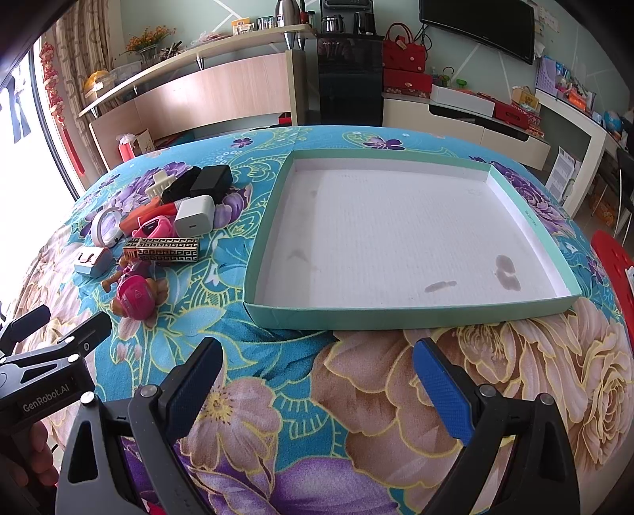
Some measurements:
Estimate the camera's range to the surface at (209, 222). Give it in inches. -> Around 9.2 inches.
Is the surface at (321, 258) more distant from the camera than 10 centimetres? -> Yes.
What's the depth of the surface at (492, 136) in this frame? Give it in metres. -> Around 1.012 metres.
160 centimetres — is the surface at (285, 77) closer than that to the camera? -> Yes.
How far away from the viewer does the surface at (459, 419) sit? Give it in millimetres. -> Around 61 millimetres.
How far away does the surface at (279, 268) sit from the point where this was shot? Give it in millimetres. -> Around 196 millimetres.
